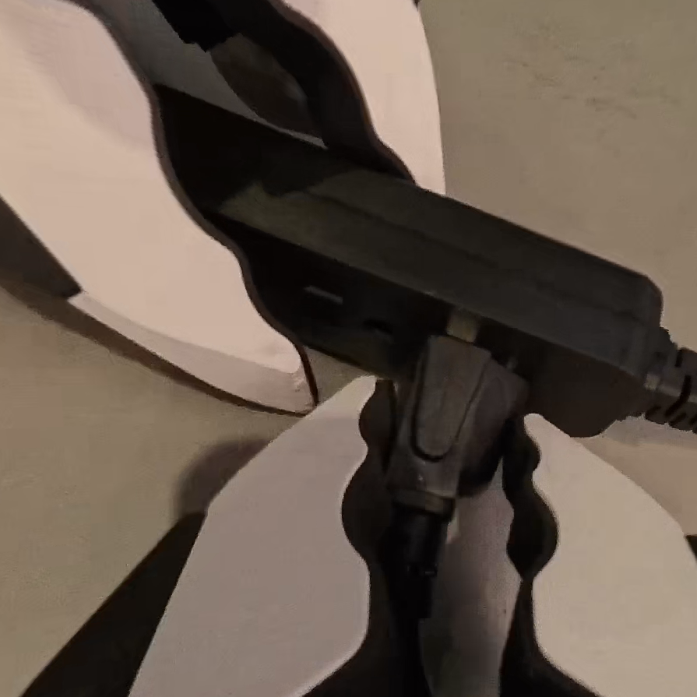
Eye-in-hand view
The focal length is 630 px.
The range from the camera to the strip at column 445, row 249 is 12.5 centimetres.
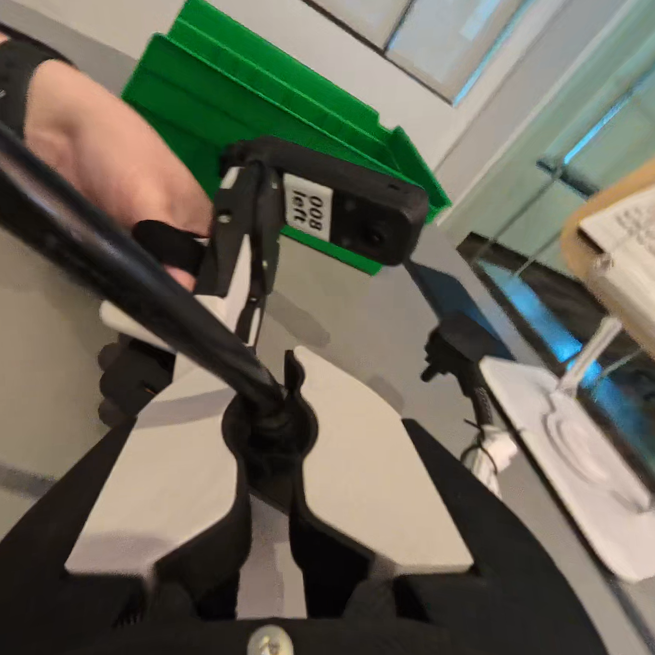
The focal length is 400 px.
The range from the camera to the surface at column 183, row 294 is 6.5 centimetres.
